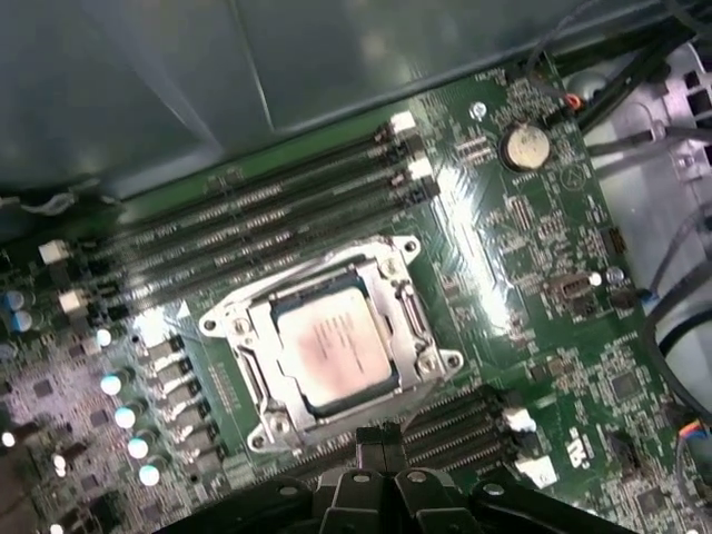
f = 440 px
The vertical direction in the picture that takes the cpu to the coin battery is up.
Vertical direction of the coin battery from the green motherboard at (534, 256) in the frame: up
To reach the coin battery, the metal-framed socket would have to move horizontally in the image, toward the right.
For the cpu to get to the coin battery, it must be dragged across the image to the right.
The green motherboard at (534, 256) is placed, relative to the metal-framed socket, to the right in this shot.
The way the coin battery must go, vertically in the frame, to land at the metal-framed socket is down.
